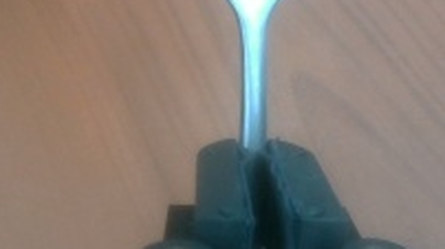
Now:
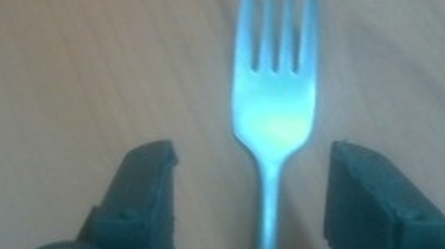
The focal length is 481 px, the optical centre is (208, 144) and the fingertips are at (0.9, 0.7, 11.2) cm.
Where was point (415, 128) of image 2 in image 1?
[344, 148]
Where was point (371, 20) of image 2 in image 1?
[309, 71]
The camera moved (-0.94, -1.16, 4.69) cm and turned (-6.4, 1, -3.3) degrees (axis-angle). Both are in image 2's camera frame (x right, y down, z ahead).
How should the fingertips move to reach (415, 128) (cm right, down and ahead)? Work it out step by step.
Match in image 1: (344, 148)
Lens distortion: small
Corrected for the turn = (344, 148) rotated by (6.4, -1, 3.3) degrees = (337, 102)
Shift in x = 337 - 415 = -78 px
Pixels from centre = 337 - 208 = 129 px
Depth = (focal length * move right - pixels from centre * move ahead) / shift = (481 * (-0.94) - 129 * 4.69) / (-78) = (-452.14 - 605.01) / (-78) = -1057.15 / (-78) = 13.6 cm
Right of the camera = (x - centre x) * depth / focal length = (415 - 208) * 13.6 / 481 = 5.9 cm
Down from the camera = (y - centre y) * depth / focal length = (128 - 144) * 13.6 / 481 = -0.5 cm
From the fingertips = (right, down, depth) - fingertips = (5.9, -0.5, 13.6) - (0.9, 0.7, 11.2) = (5.0, -1.2, 2.4) cm
Between the fingers? no
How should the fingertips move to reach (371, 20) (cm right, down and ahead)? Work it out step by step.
Match in image 1: (309, 71)
Lens distortion: small
Corrected for the turn = (309, 71) rotated by (6.4, -1, 3.3) degrees = (308, 21)
Shift in x = 308 - 371 = -63 px
Pixels from centre = 308 - 208 = 100 px
Depth = (focal length * move right - pixels from centre * move ahead) / shift = (481 * (-0.94) - 100 * 4.69) / (-63) = (-452.14 - 469) / (-63) = -921.14 / (-63) = 14.6 cm
Right of the camera = (x - centre x) * depth / focal length = (371 - 208) * 14.6 / 481 = 4.9 cm
Down from the camera = (y - centre y) * depth / focal length = (20 - 144) * 14.6 / 481 = -3.8 cm
From the fingertips = (right, down, depth) - fingertips = (4.9, -3.8, 14.6) - (0.9, 0.7, 11.2) = (4.0, -4.5, 3.4) cm
Between the fingers? no
